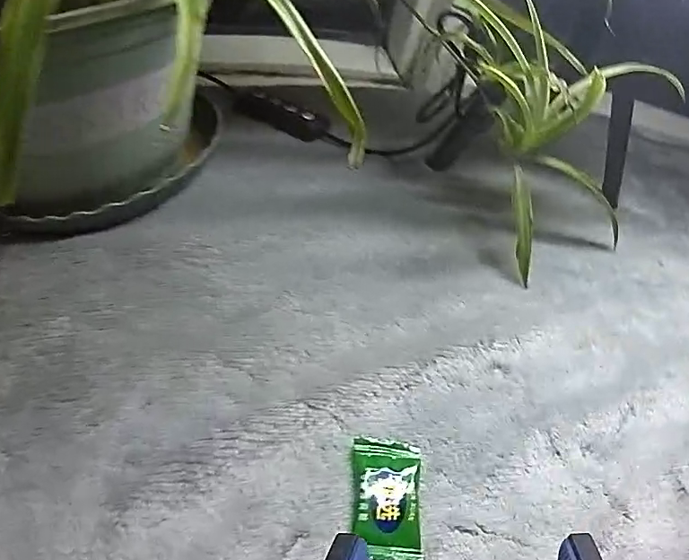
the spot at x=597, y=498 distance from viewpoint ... 19 centimetres.
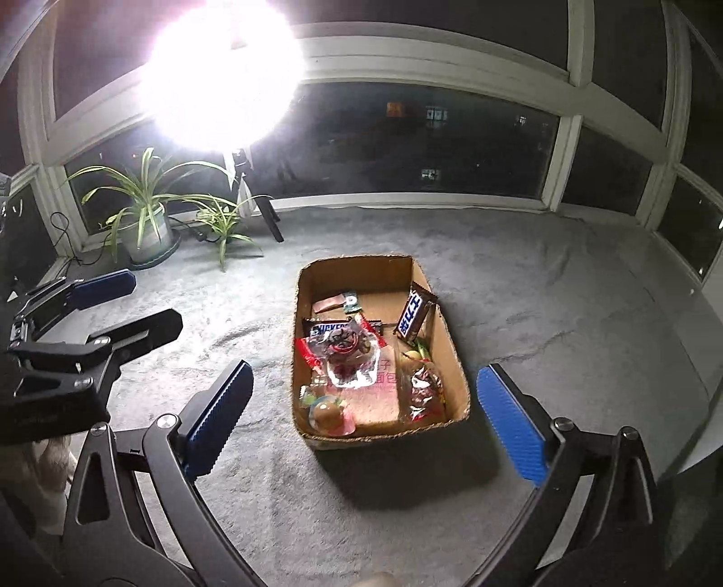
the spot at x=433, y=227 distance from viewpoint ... 60 centimetres.
